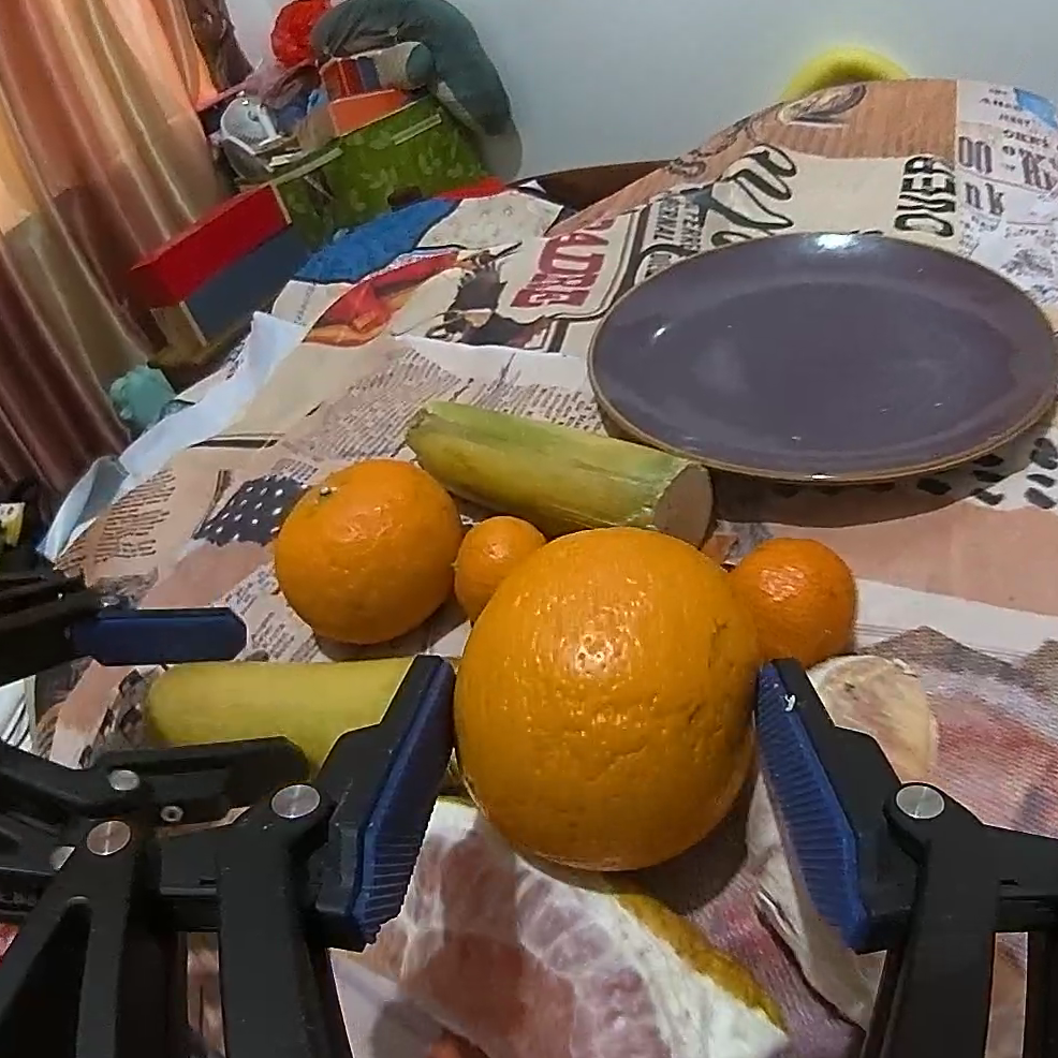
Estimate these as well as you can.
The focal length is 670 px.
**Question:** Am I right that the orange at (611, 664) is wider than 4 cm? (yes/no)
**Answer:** Yes.

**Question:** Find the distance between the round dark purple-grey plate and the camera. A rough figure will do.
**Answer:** 26 cm.

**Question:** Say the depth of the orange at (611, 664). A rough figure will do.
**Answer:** 10 cm.

